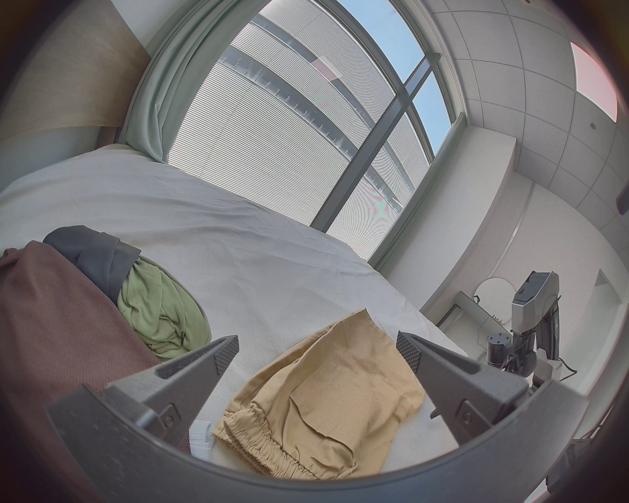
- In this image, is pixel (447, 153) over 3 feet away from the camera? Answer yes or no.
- yes
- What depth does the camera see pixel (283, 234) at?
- Depth: 2.6 feet.
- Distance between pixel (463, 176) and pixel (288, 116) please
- Around 7.2 feet.
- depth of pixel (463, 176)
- Maybe 5.3 feet.
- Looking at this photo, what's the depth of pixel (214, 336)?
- I'd estimate 0.7 feet.
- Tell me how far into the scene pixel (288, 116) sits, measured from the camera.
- The camera is 3.1 feet from pixel (288, 116).
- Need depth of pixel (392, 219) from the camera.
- The depth is 6.6 feet.
